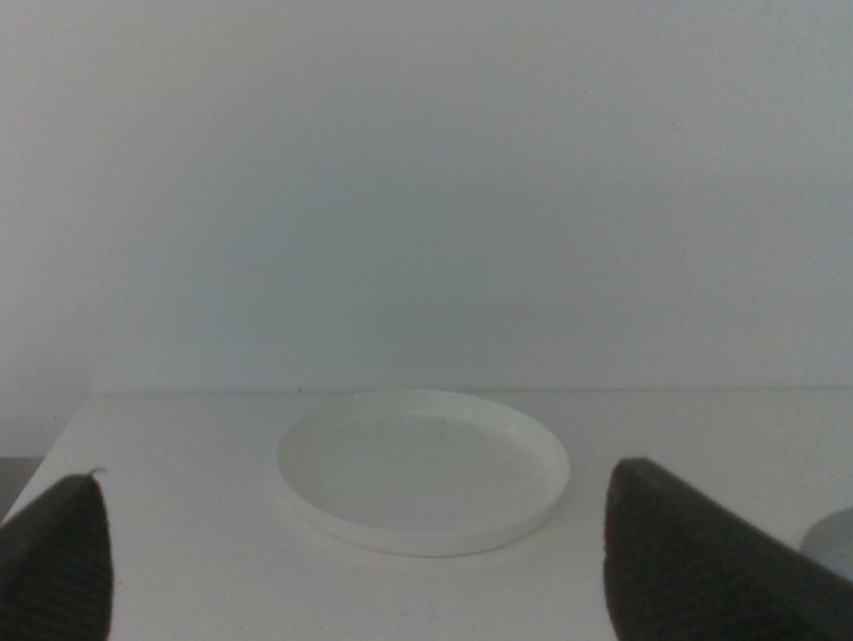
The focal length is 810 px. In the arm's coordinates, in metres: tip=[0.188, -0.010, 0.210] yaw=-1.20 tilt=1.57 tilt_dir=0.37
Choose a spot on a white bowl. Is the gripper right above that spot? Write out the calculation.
White bowl: at (423, 470)
Going straight down, the gripper lands: below the image
Gap right in the image ≈ 0.064 m
Gap up in the image ≈ 0.363 m
Image right, in the arm's axes = (cos(yaw), sin(yaw)) = (cos(-1.20), sin(-1.20)) = (0.362, -0.932)
Image up, in the arm's axes = (-sin(yaw), cos(yaw)) = (0.932, 0.362)
Move = gap right · image right + gap up · image up = 0.064 · (0.362, -0.932) + 0.363 · (0.932, 0.362) = (0.361, 0.072) m
New position = tip + move = (0.188, -0.010) + (0.361, 0.072) = (0.549, 0.062) m
Length of the move = √(0.361² + 0.072²) = 0.368 m
Lined up (within 0.02 m)? 0.368 ≥ 0.02, so no
